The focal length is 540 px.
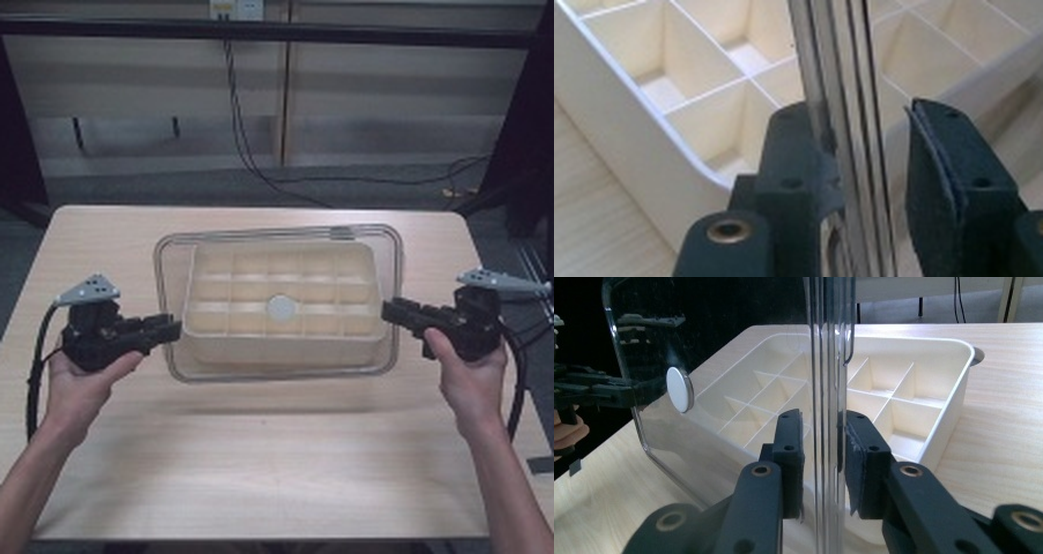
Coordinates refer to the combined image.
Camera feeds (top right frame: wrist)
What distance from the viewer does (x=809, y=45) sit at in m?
0.079

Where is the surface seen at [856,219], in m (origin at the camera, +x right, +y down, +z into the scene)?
(0.010, 0.013, 0.090)

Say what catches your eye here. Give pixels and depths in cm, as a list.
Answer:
- tray (574, 80): 21.8 cm
- lid (844, 37): 7.8 cm

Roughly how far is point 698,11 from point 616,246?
0.124 metres

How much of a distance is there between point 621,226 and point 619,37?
0.284 ft

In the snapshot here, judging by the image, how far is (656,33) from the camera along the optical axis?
0.865 feet

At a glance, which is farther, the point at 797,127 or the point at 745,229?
the point at 797,127

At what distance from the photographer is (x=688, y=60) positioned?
10.23 inches

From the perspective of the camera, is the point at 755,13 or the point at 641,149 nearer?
the point at 641,149

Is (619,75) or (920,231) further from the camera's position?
(619,75)

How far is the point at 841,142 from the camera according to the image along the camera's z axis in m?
0.085

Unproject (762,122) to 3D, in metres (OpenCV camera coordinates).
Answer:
(-0.016, -0.007, 0.237)

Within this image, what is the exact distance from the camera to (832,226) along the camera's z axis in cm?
9.2

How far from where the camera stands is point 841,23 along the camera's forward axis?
77 millimetres

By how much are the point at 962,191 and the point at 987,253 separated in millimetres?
10

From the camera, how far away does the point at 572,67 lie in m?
0.212

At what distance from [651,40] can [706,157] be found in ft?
0.219

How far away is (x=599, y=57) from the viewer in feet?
0.602
